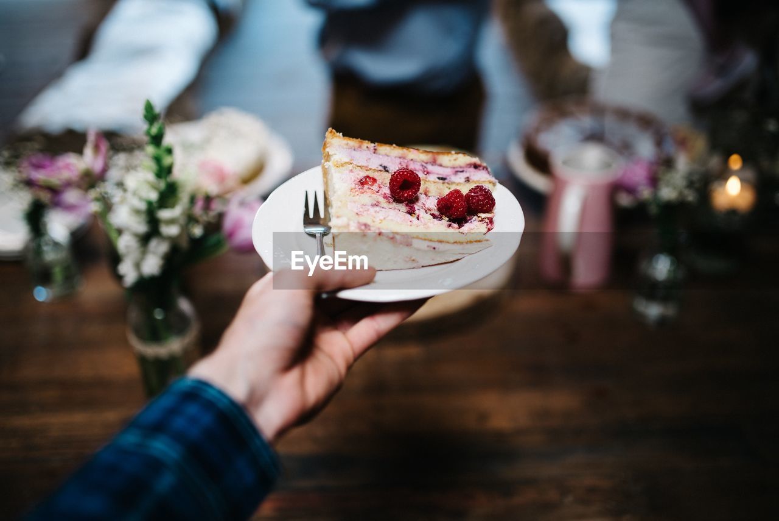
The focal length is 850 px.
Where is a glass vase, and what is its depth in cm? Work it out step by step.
Location: (162, 334)
Edge pixels: (160, 284), (164, 387)
Size in the image = sqrt((164 - 160)**2 + (387 - 284)**2) = 103 px
Actual size ~ 10.3 cm
Depth = focal length * actual size / size in the image = 850 * 10.3 / 103 = 85.0 cm
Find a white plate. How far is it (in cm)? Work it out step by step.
Location: (384, 281)
Edge pixels: (252, 229), (506, 259)
Size in the image = sqrt((506 - 252)**2 + (259 - 229)**2) = 256 px
Actual size ~ 19.8 cm
Depth = focal length * actual size / size in the image = 850 * 19.8 / 256 = 65.7 cm
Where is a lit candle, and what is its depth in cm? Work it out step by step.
Location: (733, 192)
Edge pixels: (734, 155), (735, 211)
Size in the image = sqrt((735 - 734)**2 + (211 - 155)**2) = 56 px
Actual size ~ 6.9 cm
Depth = focal length * actual size / size in the image = 850 * 6.9 / 56 = 104.7 cm
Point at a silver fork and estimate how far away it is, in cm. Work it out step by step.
Location: (316, 223)
Edge pixels: (314, 192), (322, 255)
Size in the image = sqrt((322 - 314)**2 + (255 - 192)**2) = 64 px
Actual size ~ 5.0 cm
Depth = focal length * actual size / size in the image = 850 * 5.0 / 64 = 66.4 cm
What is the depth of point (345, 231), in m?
0.71
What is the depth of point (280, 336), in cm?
63.6
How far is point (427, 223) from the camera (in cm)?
71.9
